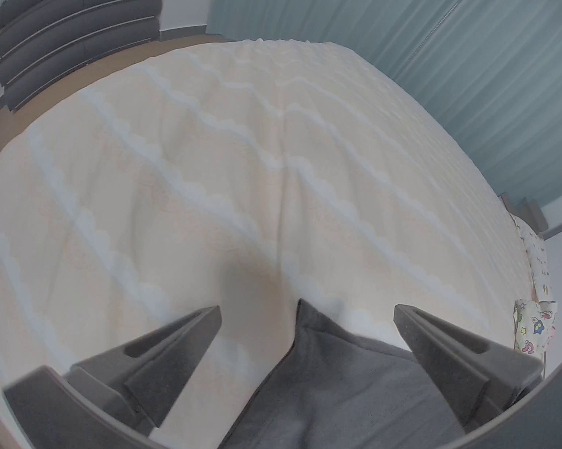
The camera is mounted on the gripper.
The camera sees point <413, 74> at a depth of 801 mm.
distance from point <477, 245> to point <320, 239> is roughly 418 mm
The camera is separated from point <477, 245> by 285 mm.
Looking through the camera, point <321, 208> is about 178 mm away.
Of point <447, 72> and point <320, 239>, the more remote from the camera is point <447, 72>.
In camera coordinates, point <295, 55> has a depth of 354 mm.
